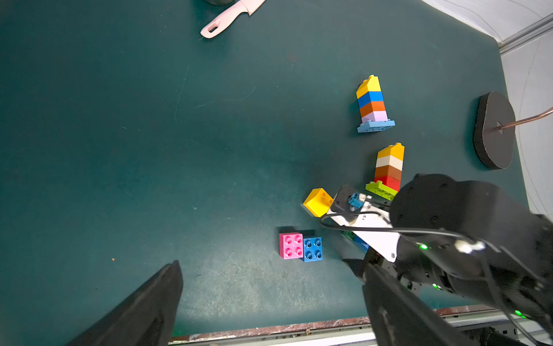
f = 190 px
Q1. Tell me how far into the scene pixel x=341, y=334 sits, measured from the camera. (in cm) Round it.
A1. Somewhere near 30cm.

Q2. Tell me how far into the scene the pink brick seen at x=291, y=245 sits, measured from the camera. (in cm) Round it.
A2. Somewhere near 29cm.

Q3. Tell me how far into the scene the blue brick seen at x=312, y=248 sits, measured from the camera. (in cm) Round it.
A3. Somewhere near 30cm.

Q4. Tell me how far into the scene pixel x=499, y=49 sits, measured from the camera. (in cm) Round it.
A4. Somewhere near 59cm.

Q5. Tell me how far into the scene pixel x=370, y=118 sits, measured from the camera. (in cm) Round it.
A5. Somewhere near 36cm.

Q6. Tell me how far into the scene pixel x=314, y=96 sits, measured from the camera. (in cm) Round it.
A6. Somewhere near 36cm.

